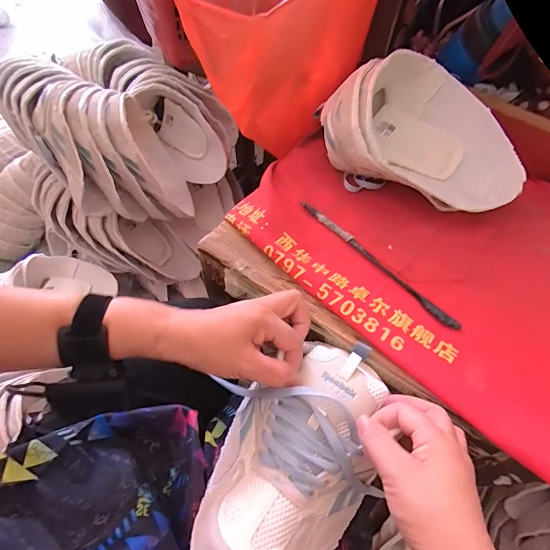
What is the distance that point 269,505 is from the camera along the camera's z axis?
0.914 ft

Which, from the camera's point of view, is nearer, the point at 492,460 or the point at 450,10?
the point at 492,460

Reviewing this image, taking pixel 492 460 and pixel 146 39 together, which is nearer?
pixel 492 460

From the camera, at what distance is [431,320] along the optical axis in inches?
15.03

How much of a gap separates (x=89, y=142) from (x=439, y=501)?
0.625 m

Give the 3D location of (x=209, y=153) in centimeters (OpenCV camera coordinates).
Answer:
(-12.7, -23.7, 69.2)

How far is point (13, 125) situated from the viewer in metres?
0.617

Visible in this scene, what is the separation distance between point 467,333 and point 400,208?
18.0 cm

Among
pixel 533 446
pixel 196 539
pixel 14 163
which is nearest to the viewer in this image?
pixel 196 539

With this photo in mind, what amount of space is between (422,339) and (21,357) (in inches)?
14.27

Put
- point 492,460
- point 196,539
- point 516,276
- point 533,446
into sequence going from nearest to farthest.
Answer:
point 196,539 < point 533,446 < point 492,460 < point 516,276

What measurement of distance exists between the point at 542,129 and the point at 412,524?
50.9 cm

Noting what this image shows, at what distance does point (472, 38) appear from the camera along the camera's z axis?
43.6 cm

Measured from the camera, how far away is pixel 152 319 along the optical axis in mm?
294

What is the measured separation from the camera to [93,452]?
0.333m

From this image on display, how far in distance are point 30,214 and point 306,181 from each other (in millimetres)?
763

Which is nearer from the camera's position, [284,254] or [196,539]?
[196,539]

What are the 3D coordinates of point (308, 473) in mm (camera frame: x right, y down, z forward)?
(28, 165, 295)

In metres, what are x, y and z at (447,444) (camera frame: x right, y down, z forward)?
(0.125, 0.123, 0.257)

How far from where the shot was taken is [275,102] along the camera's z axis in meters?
0.527

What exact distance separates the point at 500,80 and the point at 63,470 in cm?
70.2

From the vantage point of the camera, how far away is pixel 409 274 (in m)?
0.412

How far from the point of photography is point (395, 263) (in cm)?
42.1
